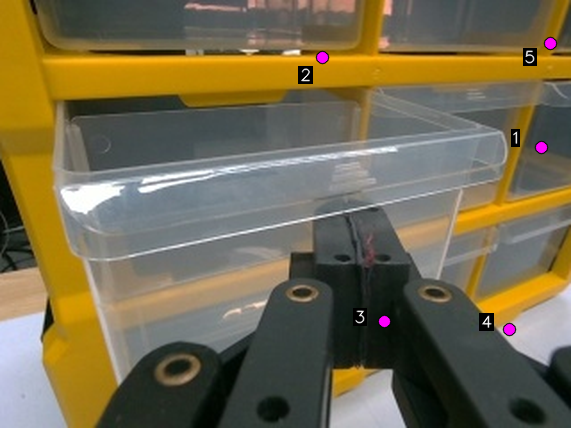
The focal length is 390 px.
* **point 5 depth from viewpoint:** 203 mm.
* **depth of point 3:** 85 mm.
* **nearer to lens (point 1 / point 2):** Point 2.
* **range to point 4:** 320 mm.
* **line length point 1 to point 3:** 229 mm.
